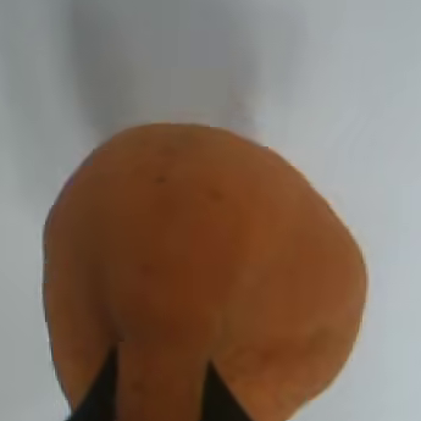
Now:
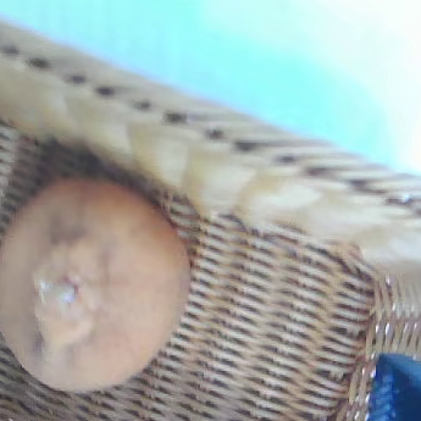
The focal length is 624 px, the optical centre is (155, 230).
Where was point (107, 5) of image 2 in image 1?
out of view
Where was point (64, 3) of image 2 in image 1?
out of view
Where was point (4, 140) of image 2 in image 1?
out of view
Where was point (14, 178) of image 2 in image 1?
out of view
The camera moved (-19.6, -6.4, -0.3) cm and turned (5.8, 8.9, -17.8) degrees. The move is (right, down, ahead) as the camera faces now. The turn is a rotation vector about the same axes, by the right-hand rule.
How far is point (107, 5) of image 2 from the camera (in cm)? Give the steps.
In image 1: out of view, so can't triangulate
Depth by eye ≈ 29.3 cm
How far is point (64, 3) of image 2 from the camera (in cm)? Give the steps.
In image 1: out of view, so can't triangulate
Depth by eye ≈ 29.4 cm
